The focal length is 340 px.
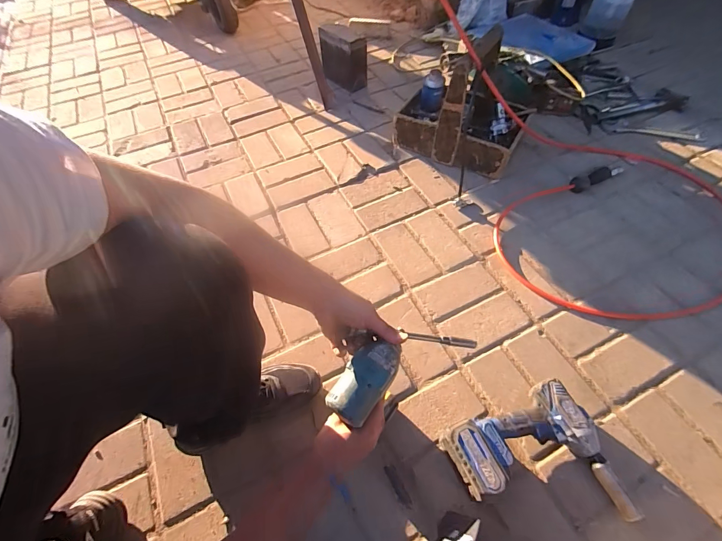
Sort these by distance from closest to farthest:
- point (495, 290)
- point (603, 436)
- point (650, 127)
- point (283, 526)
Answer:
point (283, 526)
point (603, 436)
point (495, 290)
point (650, 127)

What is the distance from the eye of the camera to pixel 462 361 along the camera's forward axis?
0.674 meters

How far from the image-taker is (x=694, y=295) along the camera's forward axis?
73.5 cm

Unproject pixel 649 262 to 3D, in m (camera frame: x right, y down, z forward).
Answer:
(0.673, -0.019, 0.795)

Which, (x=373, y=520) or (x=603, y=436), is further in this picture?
(x=603, y=436)

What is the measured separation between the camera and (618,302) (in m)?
0.733

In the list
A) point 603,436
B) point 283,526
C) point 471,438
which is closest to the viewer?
point 283,526

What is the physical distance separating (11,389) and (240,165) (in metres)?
0.971

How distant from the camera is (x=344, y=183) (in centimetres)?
97.8

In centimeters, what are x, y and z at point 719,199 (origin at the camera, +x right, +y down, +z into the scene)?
(93.6, -18.5, 89.6)

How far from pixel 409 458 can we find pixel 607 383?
1.325ft

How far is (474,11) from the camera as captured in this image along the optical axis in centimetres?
134.6

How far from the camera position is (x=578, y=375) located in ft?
2.136

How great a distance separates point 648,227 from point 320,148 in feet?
3.019

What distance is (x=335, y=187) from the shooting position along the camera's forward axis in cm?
97.1

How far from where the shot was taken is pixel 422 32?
4.816 ft

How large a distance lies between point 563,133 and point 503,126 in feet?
0.753

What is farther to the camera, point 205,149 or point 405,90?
point 405,90

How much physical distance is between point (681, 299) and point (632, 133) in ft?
1.961

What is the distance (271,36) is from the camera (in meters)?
1.558

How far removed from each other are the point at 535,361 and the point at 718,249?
0.567 metres

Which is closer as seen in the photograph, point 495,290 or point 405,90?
point 495,290

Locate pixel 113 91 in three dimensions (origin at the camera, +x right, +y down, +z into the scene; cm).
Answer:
(-99.1, -71.4, 135.3)
